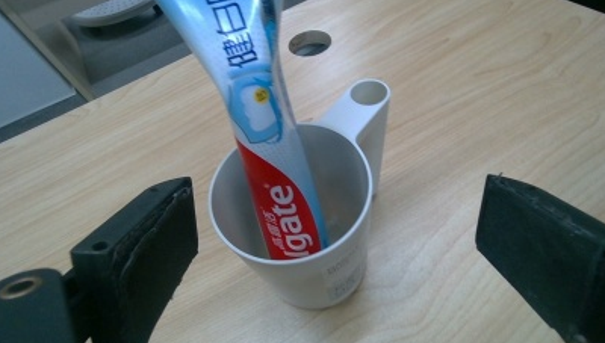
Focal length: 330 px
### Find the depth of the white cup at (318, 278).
148 mm

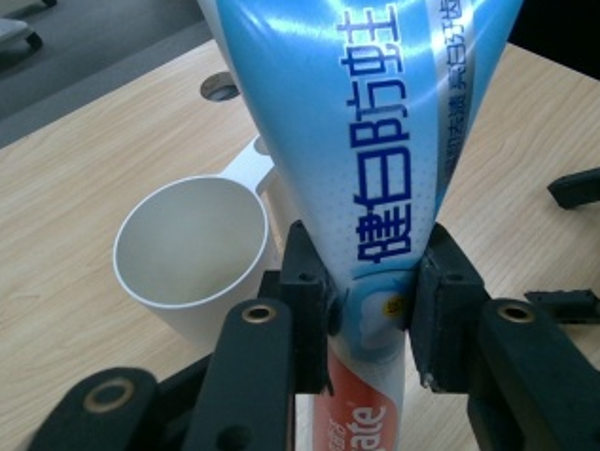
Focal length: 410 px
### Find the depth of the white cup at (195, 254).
244 mm

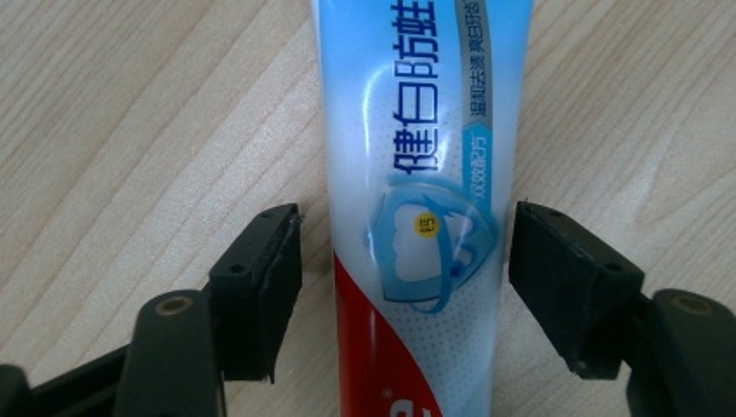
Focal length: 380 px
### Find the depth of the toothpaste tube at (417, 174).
85 mm

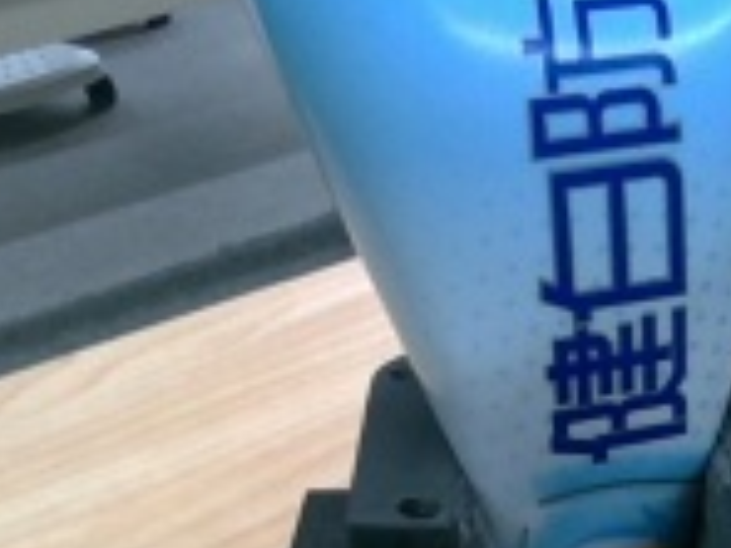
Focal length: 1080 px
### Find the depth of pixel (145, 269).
1625 mm

